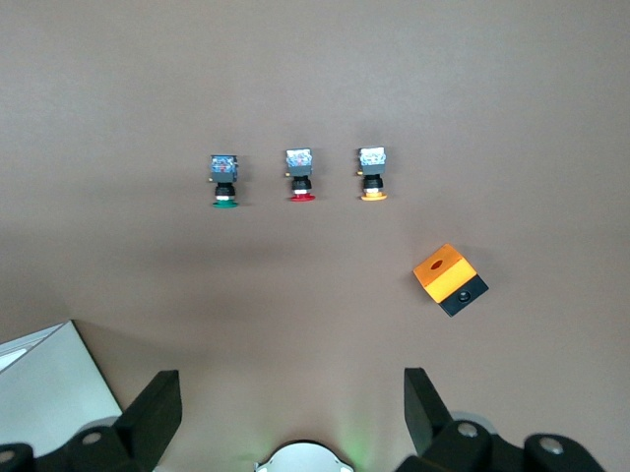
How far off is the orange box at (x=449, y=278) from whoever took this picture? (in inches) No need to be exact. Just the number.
22
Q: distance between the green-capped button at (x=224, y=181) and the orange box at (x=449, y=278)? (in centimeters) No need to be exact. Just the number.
35
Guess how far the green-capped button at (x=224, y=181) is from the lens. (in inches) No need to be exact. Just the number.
22
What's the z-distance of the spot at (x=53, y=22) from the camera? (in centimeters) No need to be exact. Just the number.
52
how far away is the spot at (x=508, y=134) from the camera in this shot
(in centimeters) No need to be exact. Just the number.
56
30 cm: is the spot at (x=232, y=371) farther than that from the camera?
Yes.
